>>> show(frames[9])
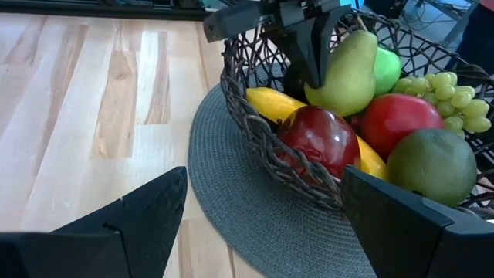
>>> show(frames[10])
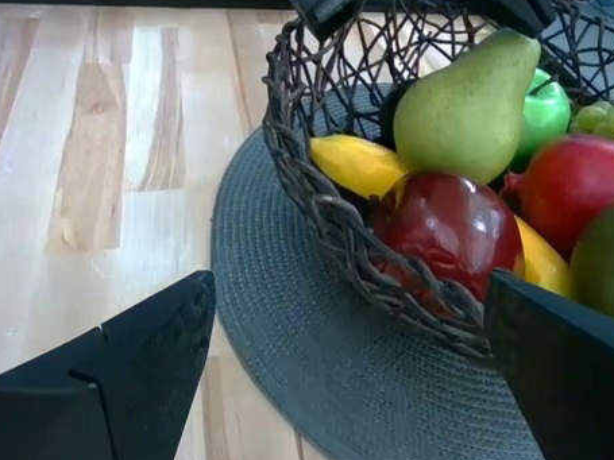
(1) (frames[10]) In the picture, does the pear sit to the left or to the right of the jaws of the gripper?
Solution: right
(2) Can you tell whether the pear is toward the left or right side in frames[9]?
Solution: right
